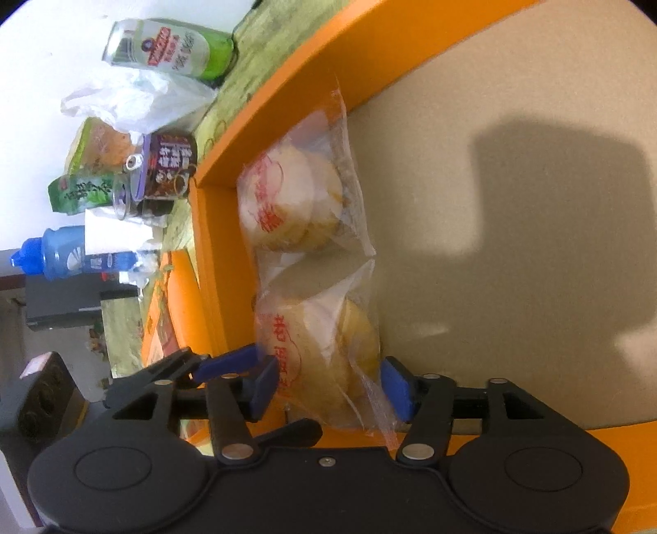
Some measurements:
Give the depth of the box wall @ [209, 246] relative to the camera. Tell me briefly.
9.3 inches from the camera.

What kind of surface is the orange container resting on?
A green patterned tabletop

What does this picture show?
A black gripper with blue-tipped fingers reaches toward two round baked items in clear wrappers inside an orange box, with drinks and packaged snacks nearby.

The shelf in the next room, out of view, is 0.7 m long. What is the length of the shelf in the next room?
0.7 m

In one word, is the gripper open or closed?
Open

